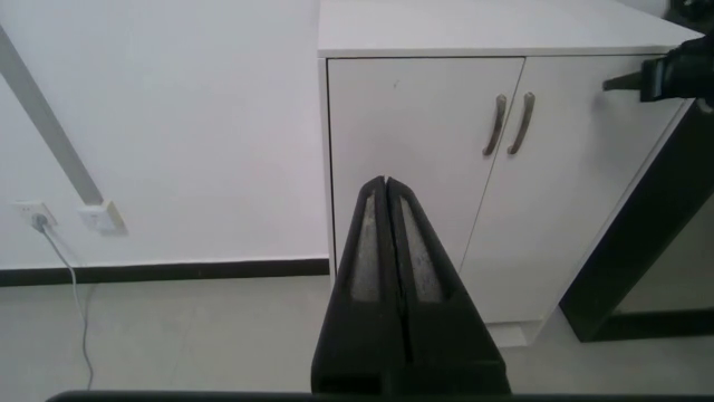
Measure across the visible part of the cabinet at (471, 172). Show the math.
Real span ≈ 42.4 cm
Opposite edges: (326, 172), (643, 172)
Span in pixels = 643 - 326 = 317 px
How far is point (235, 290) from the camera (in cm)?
91.3
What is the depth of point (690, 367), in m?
0.811
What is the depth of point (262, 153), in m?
0.703
